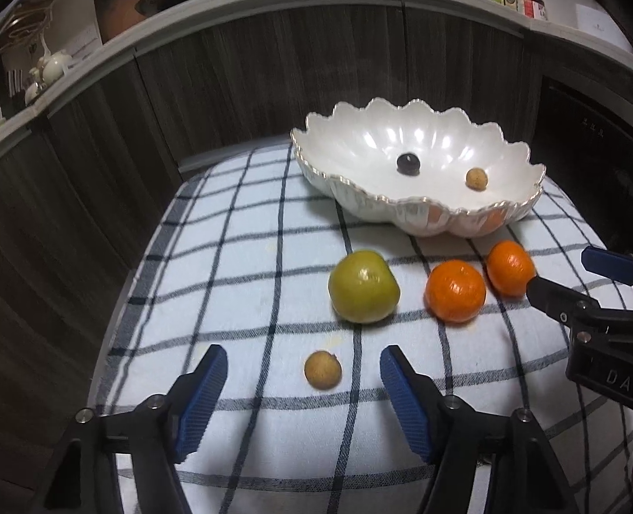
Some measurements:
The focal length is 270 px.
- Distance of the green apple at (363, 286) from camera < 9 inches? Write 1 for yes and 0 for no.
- 1
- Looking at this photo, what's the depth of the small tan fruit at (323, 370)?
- approximately 5.7 inches
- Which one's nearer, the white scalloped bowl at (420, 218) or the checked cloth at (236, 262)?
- the white scalloped bowl
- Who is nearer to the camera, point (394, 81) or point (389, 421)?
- point (389, 421)
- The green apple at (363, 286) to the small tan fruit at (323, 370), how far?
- approximately 2.2 inches
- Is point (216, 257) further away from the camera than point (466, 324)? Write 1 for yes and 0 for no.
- 1
